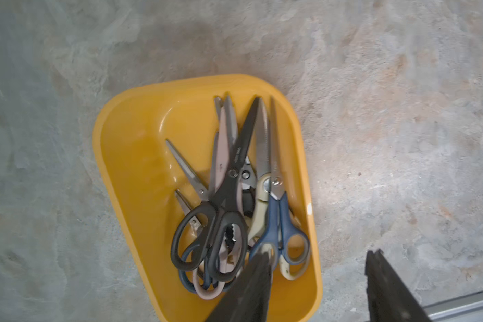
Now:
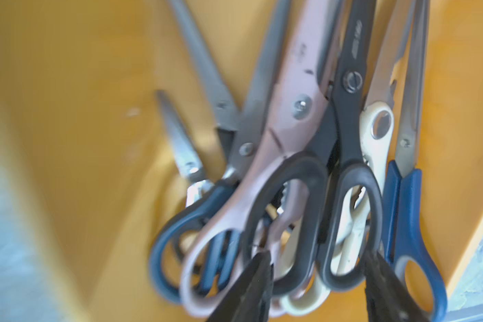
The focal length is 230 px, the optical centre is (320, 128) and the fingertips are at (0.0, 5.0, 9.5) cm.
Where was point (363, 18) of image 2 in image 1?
[241, 146]
